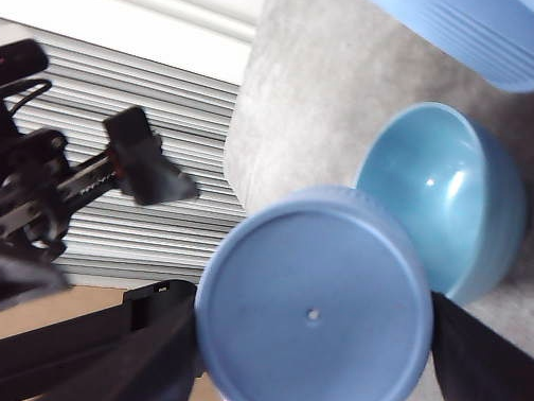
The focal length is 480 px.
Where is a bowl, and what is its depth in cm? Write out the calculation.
Position in the image: (438, 171)
Edge pixels: (394, 118), (506, 271)
Apparent span = √((506 − 394)² + (271 − 118)²) = 190 px
Physical span ≈ 10.9 cm
Depth = focal length × physical span / apparent span = 480 × 10.9 / 190 = 27.5 cm
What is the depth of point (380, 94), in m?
0.41
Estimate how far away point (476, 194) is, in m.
0.28
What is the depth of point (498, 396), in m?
0.08
